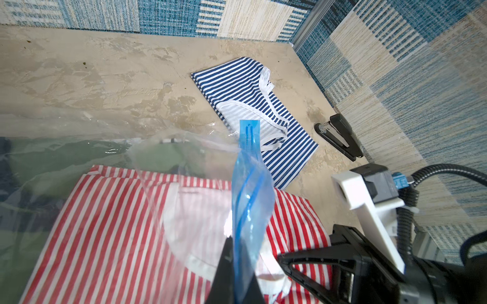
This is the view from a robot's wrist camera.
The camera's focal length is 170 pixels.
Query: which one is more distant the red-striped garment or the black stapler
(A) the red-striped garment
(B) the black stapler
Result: (B) the black stapler
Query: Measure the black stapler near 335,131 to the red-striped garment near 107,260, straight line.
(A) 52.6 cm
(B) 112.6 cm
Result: (A) 52.6 cm
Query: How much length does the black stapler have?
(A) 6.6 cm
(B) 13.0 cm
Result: (B) 13.0 cm
